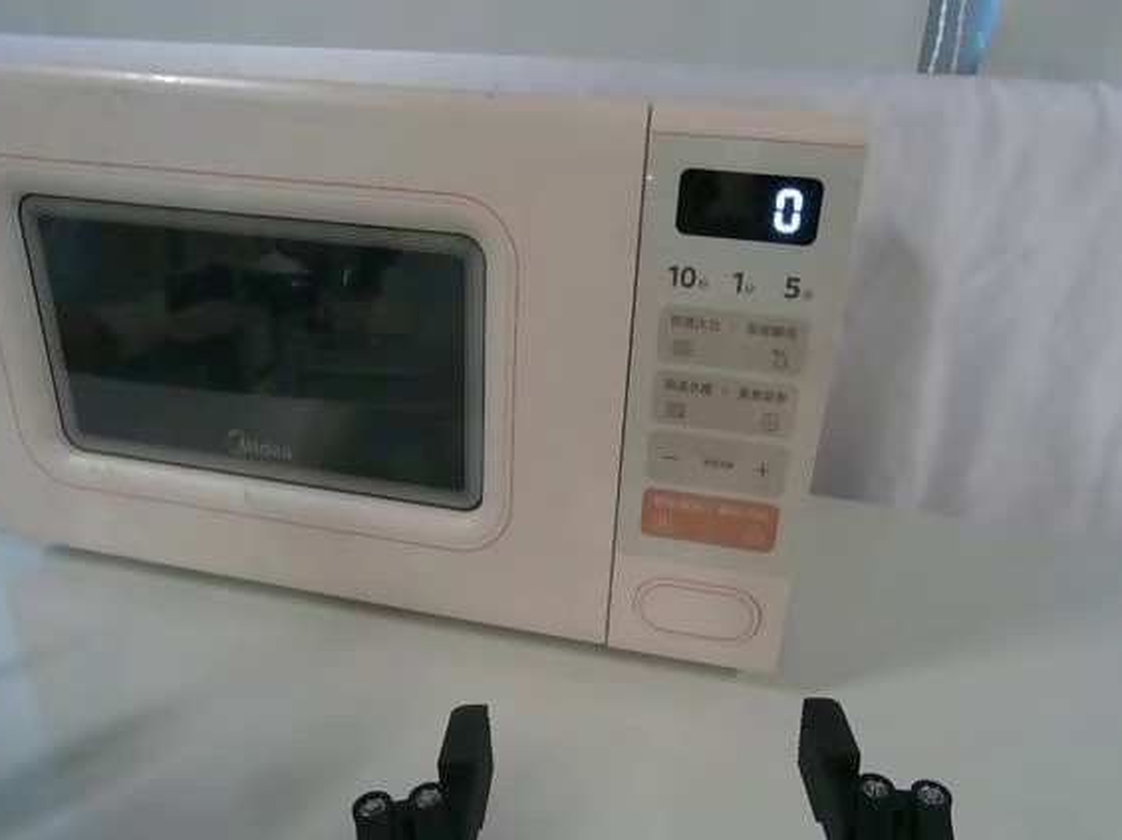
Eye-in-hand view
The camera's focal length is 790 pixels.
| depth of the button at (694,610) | 36 cm |
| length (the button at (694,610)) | 6 cm |
